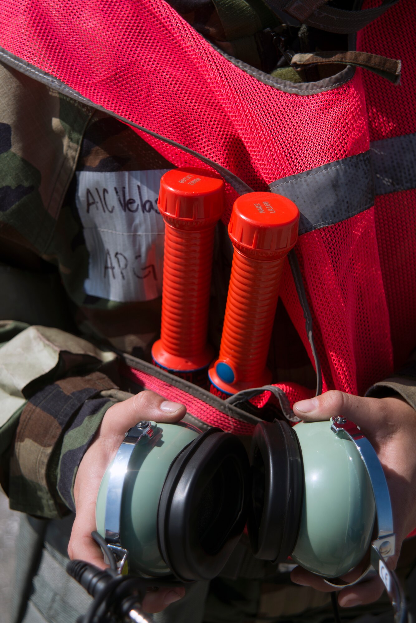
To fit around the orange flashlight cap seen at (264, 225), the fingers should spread 0.043 m.
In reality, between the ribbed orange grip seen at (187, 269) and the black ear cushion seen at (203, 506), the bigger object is the ribbed orange grip.
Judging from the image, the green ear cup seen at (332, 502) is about 0.090 m long.
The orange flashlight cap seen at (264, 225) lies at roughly 0.426 m from the camera.
